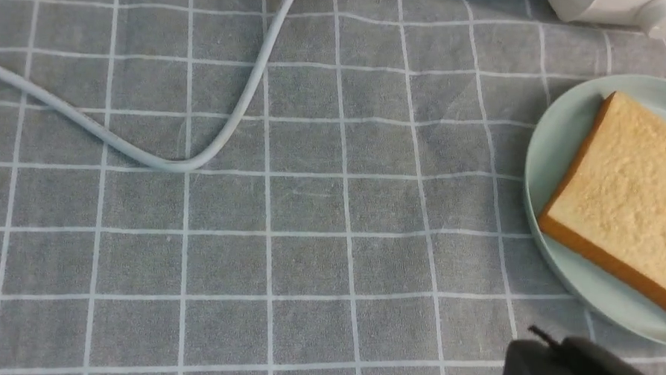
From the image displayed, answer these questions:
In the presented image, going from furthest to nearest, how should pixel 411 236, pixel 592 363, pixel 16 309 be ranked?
pixel 411 236, pixel 16 309, pixel 592 363

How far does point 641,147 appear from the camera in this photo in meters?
0.414

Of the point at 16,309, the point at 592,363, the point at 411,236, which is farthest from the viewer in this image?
the point at 411,236

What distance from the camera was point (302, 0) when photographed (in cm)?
45.3

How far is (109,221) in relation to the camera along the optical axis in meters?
0.367

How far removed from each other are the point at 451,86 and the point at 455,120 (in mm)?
26

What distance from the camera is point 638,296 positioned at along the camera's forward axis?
40.1 cm

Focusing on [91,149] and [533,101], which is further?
[533,101]

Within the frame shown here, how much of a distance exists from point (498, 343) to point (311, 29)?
228 millimetres

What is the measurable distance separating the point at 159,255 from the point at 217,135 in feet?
0.269

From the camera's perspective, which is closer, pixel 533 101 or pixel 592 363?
pixel 592 363

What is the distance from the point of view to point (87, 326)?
1.123ft

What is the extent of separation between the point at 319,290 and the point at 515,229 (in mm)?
127

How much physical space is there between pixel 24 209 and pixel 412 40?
0.265m

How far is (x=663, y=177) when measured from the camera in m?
0.408

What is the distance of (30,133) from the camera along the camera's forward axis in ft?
1.247

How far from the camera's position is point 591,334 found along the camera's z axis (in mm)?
399

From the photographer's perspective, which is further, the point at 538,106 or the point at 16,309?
the point at 538,106

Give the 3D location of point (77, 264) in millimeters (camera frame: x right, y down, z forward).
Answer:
(-138, 41, 354)

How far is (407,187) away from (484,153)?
0.187 ft

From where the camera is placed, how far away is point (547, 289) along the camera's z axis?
1.321 feet

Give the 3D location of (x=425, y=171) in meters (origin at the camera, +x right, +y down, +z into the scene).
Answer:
(0.057, -0.010, 0.418)

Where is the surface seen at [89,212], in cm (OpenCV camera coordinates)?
(-13.5, 1.4, 36.7)
